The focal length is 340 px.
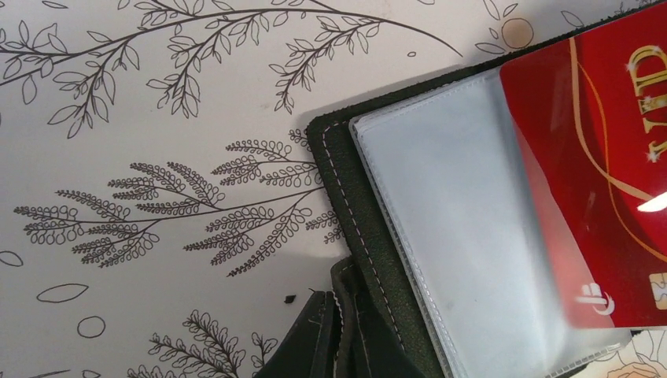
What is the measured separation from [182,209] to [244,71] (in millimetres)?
43

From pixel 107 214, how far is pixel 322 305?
0.201 feet

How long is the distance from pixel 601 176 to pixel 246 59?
0.105 meters

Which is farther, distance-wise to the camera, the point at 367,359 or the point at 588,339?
the point at 588,339

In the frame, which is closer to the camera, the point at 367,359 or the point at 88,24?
the point at 367,359

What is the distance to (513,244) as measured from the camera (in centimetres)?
10.0

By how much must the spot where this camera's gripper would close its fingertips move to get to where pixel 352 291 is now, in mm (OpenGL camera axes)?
(3, 5, -1)

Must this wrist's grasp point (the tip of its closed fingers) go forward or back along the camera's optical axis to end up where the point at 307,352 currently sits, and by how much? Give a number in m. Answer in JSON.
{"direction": "back", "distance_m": 0.032}

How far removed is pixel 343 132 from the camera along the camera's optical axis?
0.326 ft

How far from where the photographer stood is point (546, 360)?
100 millimetres

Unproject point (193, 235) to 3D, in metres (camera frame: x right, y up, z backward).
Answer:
(-0.039, -0.013, -0.093)

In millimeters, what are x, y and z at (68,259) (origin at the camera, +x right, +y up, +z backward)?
(-69, -18, -87)

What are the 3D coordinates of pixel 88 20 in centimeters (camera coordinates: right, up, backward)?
(-6.7, 4.5, -9.1)

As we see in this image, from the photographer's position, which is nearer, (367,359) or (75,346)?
(367,359)

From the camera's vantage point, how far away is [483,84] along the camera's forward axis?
10.3 centimetres

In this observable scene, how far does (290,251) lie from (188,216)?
0.030 metres

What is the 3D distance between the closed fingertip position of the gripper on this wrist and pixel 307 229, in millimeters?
25

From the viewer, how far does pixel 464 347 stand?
0.316 feet

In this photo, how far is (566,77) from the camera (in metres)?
0.093

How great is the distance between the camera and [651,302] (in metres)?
0.094

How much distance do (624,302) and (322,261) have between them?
0.087 m

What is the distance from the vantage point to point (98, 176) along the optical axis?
0.089 m

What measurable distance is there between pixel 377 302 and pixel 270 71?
74mm

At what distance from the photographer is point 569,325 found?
102mm

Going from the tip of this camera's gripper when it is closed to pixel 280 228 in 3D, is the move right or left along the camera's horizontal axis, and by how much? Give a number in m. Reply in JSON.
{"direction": "left", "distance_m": 0.017}
